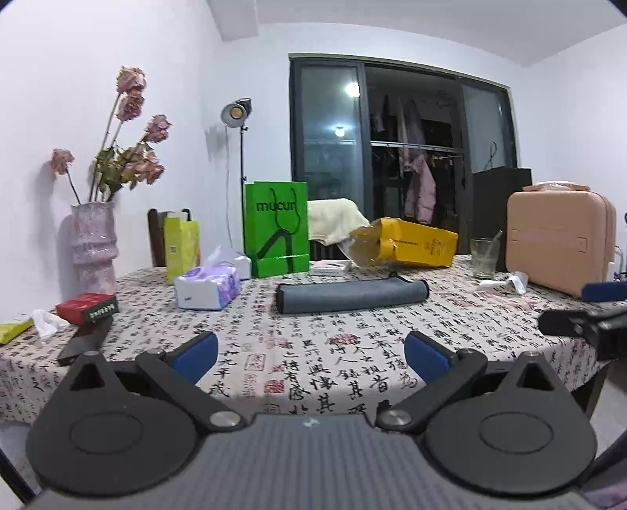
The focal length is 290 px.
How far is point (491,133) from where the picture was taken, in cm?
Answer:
Its depth is about 241.6cm.
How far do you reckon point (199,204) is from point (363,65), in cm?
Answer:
Around 194.4cm, point to point.
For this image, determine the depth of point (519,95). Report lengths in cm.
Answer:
It's 226.8cm away.
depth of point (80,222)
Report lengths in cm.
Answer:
Approximately 53.9cm.
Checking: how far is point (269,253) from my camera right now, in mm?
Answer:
Looks like 832mm.
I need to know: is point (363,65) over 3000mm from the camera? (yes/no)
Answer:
no
